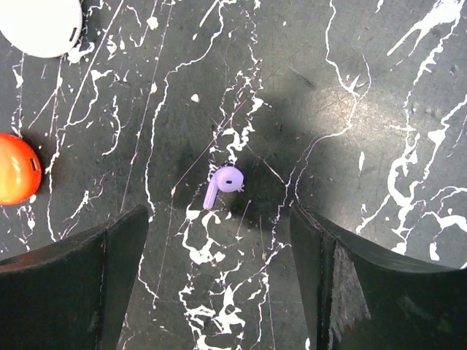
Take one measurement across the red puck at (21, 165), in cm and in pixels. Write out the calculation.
Actual span ≈ 4.4 cm
Opposite edges: (21, 138), (21, 203)
Apparent span = 203 − 138 = 65 px
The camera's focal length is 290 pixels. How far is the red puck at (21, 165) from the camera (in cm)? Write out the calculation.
Distance from the camera = focal length × actual span ÷ apparent span = 290 × 4.4 ÷ 65 = 19.6 cm
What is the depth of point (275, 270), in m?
0.19
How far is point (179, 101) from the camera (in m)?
0.17
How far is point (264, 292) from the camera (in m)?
0.19
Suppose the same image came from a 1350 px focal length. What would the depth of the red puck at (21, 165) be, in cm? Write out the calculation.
Distance from the camera = focal length × actual span ÷ apparent span = 1350 × 4.4 ÷ 65 = 91.4 cm
